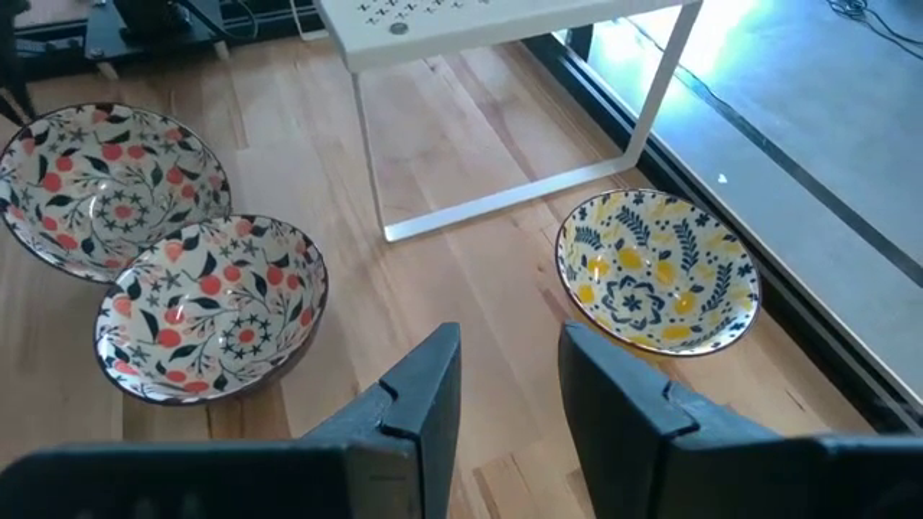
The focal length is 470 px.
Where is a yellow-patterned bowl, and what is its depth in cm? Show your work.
Pixel: (658, 274)
Opposite edges: (658, 192), (658, 352)
Span in pixels = 352 - 192 = 160 px
Actual span ≈ 10.5 cm
Distance = focal length * actual span / span in pixels = 470 * 10.5 / 160 = 30.8 cm
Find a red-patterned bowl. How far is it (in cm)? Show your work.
Pixel: (212, 307)
Opposite edges: (183, 228), (237, 390)
Span in pixels = sqrt((237 - 183)^2 + (390 - 228)^2) = 171 px
Actual span ≈ 10.6 cm
Distance = focal length * actual span / span in pixels = 470 * 10.6 / 171 = 29.1 cm
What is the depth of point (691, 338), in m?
0.284
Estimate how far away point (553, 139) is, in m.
0.426
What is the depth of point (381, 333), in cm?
30.6
